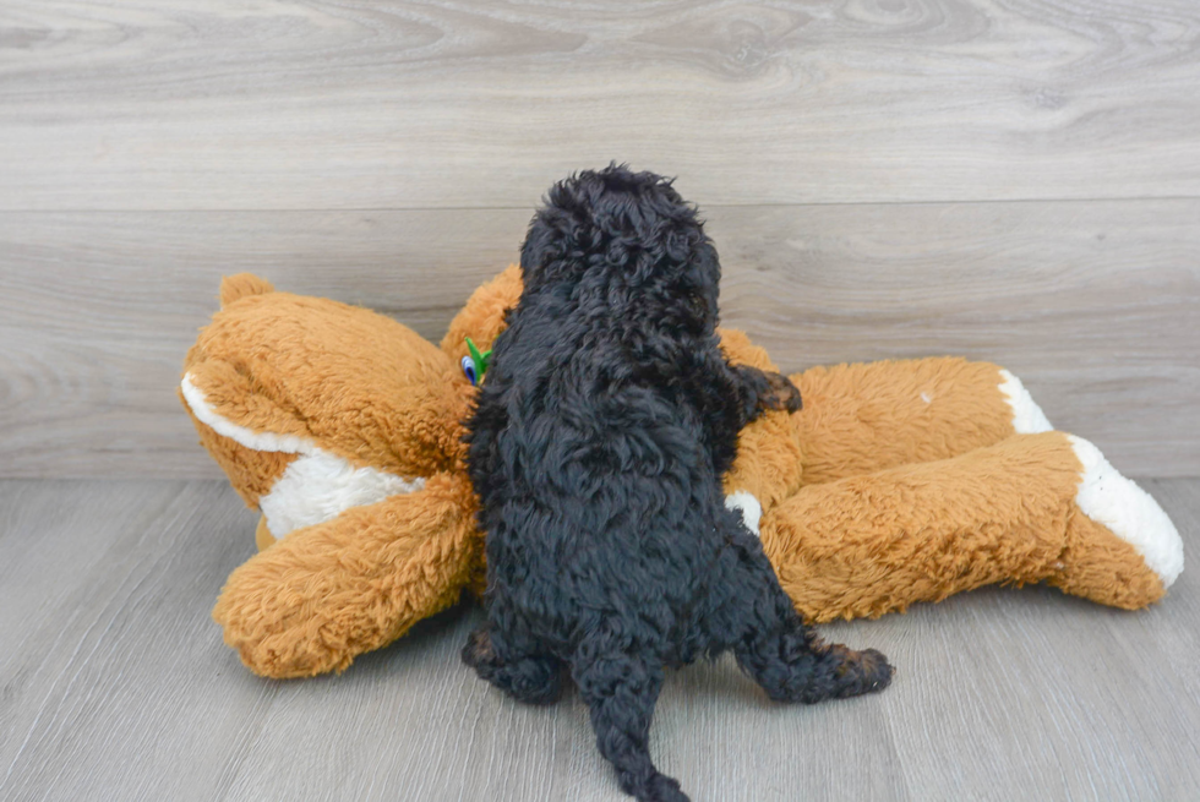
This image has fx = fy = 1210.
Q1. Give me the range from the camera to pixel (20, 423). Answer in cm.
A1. approx. 85.0 centimeters

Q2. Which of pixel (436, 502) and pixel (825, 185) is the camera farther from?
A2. pixel (825, 185)

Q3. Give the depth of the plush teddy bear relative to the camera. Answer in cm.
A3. approx. 69.4 centimeters

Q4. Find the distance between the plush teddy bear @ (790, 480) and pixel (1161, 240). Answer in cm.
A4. approx. 29.1 centimeters

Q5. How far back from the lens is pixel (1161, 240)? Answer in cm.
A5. approx. 76.0 centimeters

